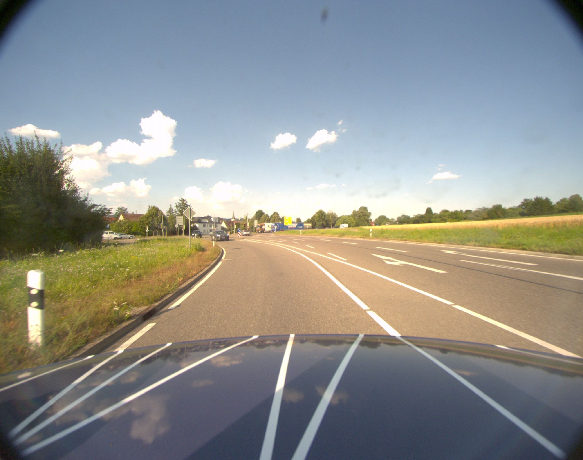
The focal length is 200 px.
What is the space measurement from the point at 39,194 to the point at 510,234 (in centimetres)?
3129

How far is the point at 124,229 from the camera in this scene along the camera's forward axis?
63276mm

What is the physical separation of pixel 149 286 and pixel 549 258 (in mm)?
13727

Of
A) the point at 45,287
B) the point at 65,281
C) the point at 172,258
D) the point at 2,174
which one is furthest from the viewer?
the point at 2,174

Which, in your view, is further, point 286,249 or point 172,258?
point 286,249

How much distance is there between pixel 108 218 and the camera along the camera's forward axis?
21774 millimetres

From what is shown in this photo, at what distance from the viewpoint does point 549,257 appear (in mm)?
7811

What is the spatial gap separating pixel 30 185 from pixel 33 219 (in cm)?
410

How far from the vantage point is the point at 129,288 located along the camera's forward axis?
5312mm

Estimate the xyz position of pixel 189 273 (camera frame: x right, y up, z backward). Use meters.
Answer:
(-3.70, -1.47, -7.31)

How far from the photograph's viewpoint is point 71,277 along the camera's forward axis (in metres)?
5.31

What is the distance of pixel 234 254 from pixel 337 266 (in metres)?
8.33

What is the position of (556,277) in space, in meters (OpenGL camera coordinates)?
(7.23, -1.23, -5.61)

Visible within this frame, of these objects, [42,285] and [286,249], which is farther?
[286,249]

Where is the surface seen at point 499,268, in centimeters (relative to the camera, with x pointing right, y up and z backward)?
(704, -122, -696)

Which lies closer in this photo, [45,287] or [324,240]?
[45,287]

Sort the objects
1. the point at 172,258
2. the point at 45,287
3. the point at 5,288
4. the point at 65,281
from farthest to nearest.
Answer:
the point at 172,258 → the point at 65,281 → the point at 45,287 → the point at 5,288

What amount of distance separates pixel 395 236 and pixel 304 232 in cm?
2719

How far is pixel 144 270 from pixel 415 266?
10023 millimetres

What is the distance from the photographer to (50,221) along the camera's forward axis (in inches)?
604

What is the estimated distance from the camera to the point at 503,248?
9660mm

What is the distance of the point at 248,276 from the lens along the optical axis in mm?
7380

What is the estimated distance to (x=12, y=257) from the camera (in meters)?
11.9
